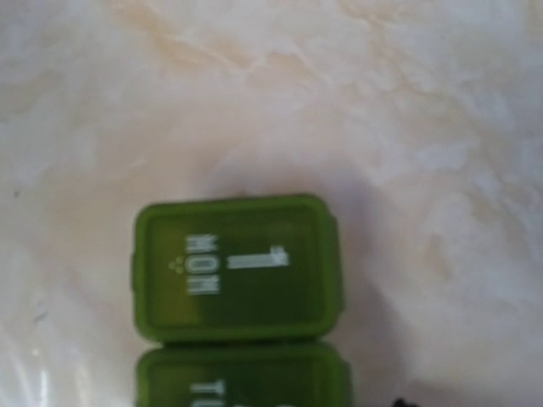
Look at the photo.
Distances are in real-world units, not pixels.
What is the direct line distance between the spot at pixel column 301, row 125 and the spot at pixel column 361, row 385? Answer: 0.069 metres
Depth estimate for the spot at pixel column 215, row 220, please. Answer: 0.090 metres
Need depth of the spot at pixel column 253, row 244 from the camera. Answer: 0.088 metres
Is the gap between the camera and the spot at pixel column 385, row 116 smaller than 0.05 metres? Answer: no
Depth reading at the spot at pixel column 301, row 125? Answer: 0.116 metres
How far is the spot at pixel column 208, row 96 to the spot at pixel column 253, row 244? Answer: 0.052 metres
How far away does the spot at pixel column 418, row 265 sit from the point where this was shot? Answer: 0.104 metres
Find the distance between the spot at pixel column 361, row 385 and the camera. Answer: 0.098 metres
